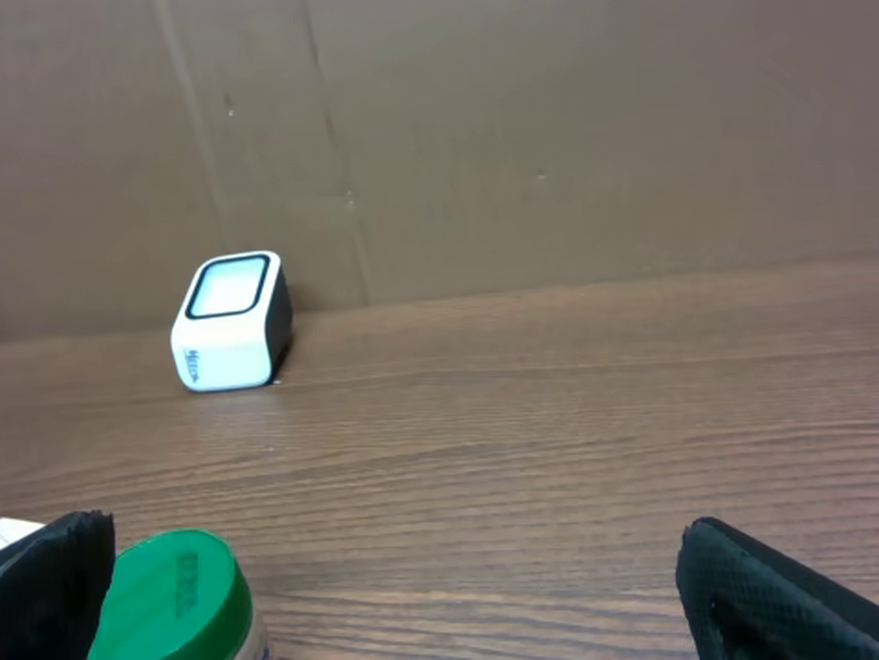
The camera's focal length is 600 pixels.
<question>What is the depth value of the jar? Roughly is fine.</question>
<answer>Around 0.22 m.</answer>
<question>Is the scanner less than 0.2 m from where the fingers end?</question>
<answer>No.</answer>
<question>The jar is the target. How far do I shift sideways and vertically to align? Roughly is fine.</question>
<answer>It needs 0.08 m left and 0.11 m down.</answer>
